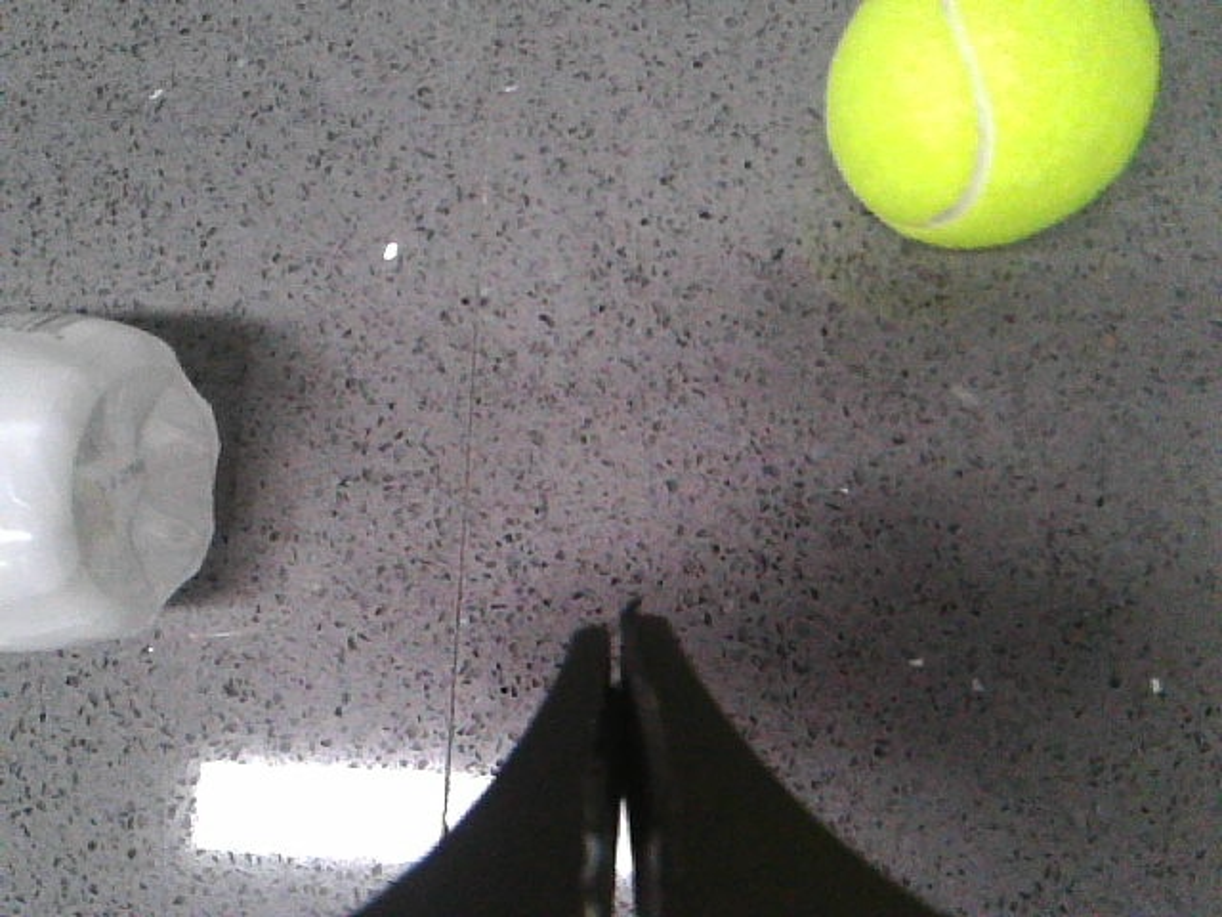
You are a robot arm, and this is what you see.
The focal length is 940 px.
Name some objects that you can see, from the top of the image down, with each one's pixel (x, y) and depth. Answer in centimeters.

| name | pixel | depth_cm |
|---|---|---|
| yellow tennis ball | [957, 123] | 18.7 |
| white plastic bottle | [109, 453] | 19.1 |

